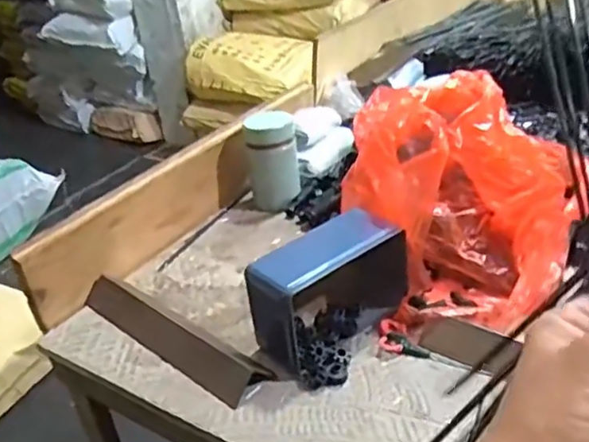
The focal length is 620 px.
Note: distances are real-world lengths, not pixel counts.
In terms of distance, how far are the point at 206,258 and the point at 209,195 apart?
4.36 inches

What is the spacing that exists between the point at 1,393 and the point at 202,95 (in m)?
1.623

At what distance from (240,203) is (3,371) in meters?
1.255

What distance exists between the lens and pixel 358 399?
52.4 centimetres

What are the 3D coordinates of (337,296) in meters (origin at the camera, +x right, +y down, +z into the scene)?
(0.045, 0.079, 0.644)

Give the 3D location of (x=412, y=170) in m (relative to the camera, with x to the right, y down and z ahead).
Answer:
(0.109, -0.047, 0.576)

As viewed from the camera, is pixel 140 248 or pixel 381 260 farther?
pixel 140 248

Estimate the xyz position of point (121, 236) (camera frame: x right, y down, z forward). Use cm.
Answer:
(-19.8, 1.8, 70.9)

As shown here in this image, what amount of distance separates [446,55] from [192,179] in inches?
22.15

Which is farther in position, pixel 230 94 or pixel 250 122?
pixel 230 94

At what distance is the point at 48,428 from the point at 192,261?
1182 mm

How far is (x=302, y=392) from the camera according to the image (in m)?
0.541

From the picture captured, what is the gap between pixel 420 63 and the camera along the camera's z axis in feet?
3.536

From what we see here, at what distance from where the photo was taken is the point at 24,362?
1.788 m

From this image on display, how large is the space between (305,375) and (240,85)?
2.391 meters

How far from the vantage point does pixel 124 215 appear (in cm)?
70.6

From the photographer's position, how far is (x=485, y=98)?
0.663 metres

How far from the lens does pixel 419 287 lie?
605mm

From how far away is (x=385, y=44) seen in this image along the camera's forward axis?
3.866ft

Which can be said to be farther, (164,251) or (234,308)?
(164,251)

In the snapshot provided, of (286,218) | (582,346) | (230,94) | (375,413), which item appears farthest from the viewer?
(230,94)

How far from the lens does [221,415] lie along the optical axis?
523 millimetres

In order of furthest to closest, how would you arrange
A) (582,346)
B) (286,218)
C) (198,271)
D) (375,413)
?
(286,218), (198,271), (375,413), (582,346)
